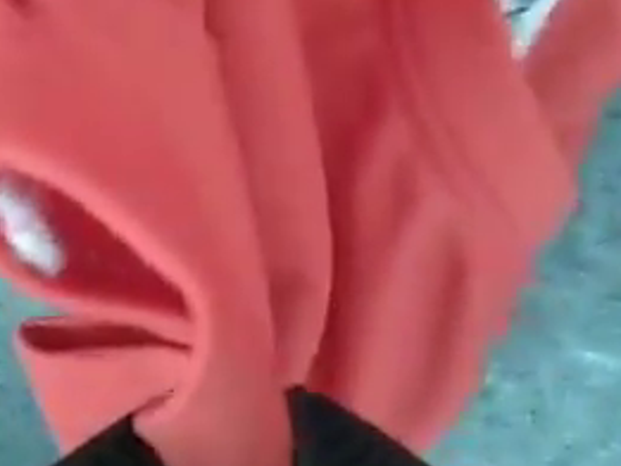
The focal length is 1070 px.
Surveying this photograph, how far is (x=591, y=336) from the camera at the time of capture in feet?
0.618

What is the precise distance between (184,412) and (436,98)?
2.52 inches

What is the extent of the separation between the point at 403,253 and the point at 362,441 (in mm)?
49

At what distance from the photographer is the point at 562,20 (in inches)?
6.17

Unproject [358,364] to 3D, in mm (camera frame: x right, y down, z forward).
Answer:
(8, 21, 174)

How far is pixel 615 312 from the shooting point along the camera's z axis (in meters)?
0.186

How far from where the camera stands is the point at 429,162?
0.528 ft

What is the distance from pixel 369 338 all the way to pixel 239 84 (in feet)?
0.154

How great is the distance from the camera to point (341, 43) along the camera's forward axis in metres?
0.156

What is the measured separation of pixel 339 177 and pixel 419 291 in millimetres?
22

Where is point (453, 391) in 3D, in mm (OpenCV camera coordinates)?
(25, 27, 185)

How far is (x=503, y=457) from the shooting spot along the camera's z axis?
202 mm

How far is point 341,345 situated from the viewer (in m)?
0.173

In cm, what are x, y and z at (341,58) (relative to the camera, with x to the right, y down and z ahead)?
(0.5, -2.6, 15.7)

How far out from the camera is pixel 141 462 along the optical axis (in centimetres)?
11.6

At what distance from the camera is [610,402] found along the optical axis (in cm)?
19.4
